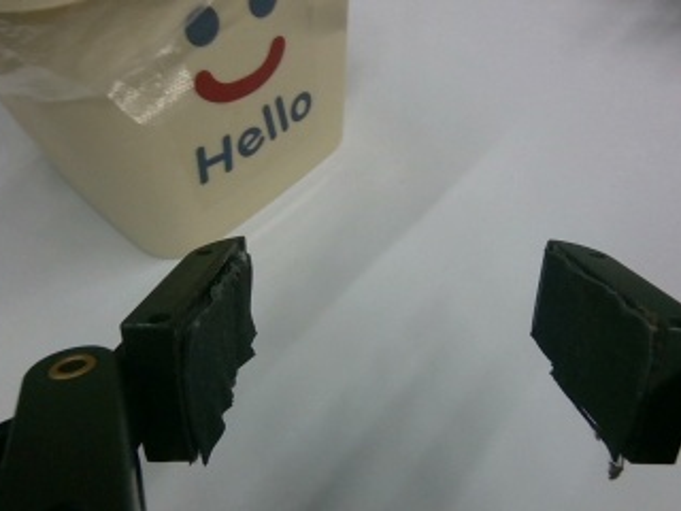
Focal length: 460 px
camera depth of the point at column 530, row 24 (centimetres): 35
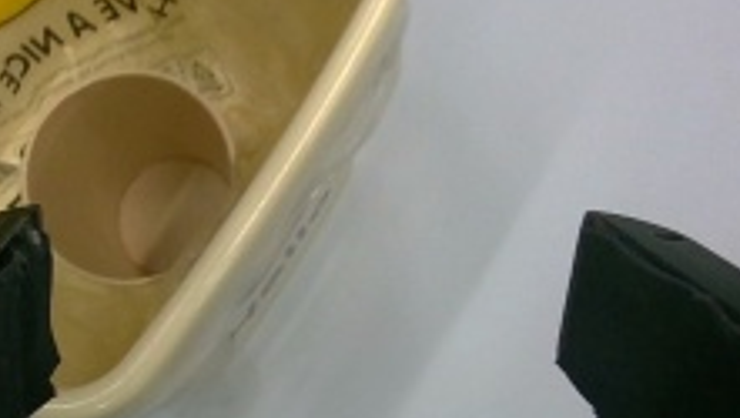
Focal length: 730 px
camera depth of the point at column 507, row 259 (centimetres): 32
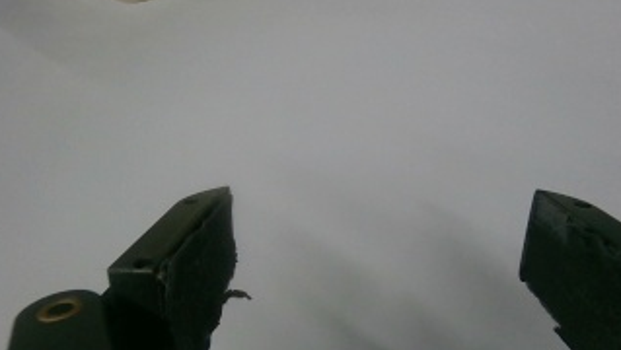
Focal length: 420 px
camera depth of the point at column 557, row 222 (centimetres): 8
